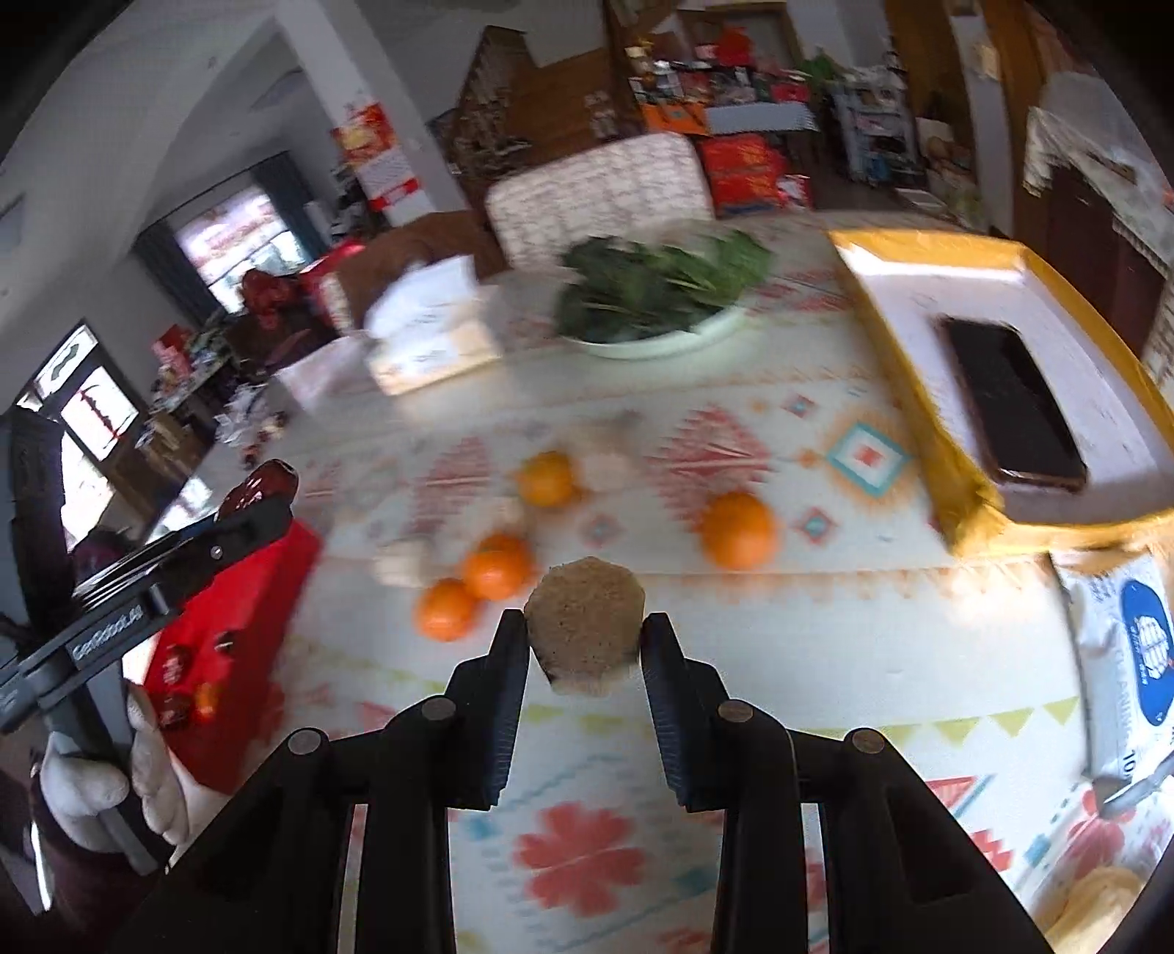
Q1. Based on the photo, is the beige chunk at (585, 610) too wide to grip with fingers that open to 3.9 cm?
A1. no

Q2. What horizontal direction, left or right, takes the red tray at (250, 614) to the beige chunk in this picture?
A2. right

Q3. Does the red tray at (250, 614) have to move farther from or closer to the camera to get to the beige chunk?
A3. closer

